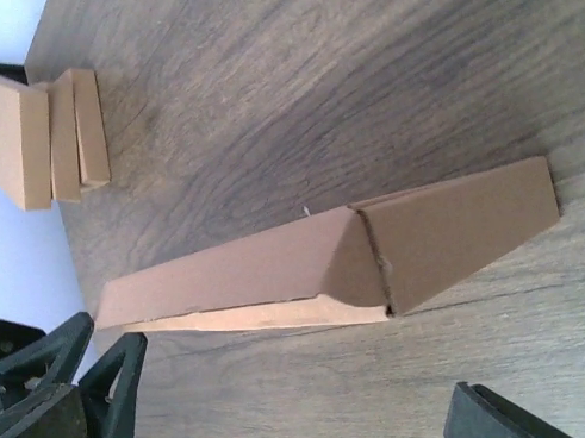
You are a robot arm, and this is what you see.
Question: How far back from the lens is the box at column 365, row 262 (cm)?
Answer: 12.1 cm

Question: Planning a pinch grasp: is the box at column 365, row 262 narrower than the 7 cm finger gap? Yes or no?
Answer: yes

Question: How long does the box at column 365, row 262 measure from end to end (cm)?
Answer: 20.4 cm

